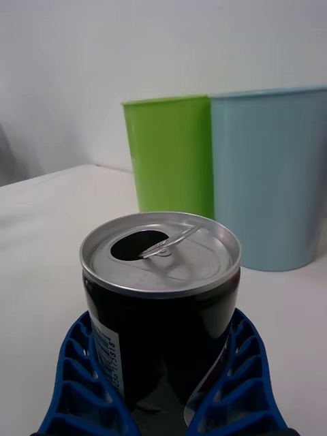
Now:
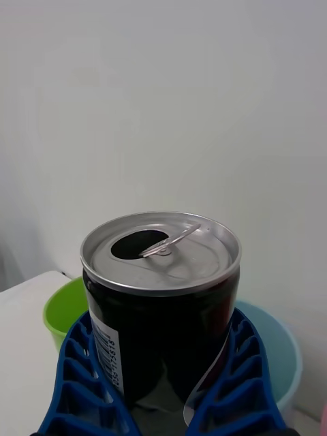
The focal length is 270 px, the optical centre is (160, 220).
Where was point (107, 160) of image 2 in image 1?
[159, 14]
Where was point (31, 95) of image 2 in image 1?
out of view
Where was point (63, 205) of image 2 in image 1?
[104, 82]
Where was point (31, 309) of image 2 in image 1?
[72, 184]
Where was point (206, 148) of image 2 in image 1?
out of view
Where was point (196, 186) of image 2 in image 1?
[251, 14]
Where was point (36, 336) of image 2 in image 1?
[81, 195]
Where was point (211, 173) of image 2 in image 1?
out of view
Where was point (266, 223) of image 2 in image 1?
[317, 32]
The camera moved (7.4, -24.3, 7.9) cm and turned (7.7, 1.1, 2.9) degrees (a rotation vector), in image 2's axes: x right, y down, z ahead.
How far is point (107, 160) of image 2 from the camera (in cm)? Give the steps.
Same point in image 1: (159, 14)
Lens distortion: too large to triangulate
Estimated depth ≈ 54.9 cm
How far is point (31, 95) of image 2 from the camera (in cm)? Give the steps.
Same point in image 1: out of view, so can't triangulate
Estimated depth ≈ 66.5 cm
